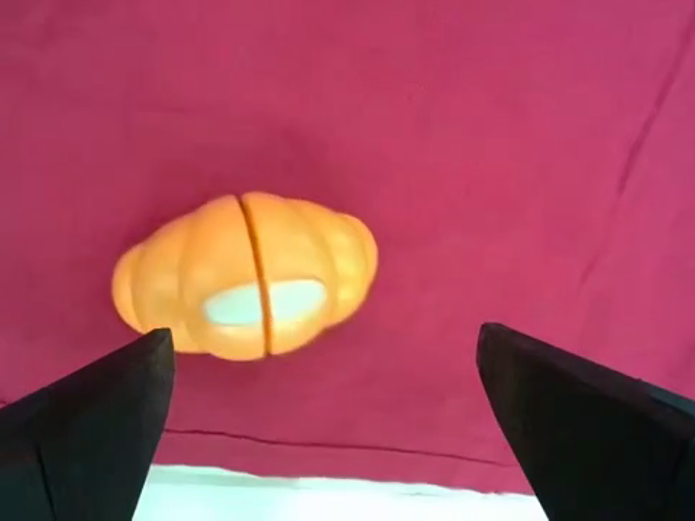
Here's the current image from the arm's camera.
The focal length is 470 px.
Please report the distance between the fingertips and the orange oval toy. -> 2.5 cm
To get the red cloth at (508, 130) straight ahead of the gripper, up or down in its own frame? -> up
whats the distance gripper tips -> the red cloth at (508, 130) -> 10.1 cm
